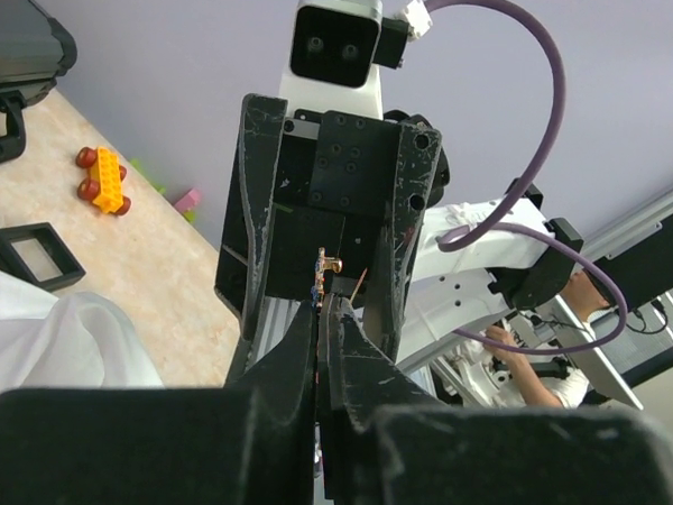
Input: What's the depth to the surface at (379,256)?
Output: About 22.3cm.
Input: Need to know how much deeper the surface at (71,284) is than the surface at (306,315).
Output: Just about 37.2cm.
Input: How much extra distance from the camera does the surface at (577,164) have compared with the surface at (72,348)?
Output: Close to 58.8cm.
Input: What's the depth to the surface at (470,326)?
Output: Roughly 55.6cm.
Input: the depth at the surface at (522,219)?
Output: Estimated at 46.9cm.
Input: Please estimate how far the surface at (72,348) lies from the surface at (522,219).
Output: That's roughly 39.5cm.
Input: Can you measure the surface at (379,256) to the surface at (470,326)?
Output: approx 36.8cm
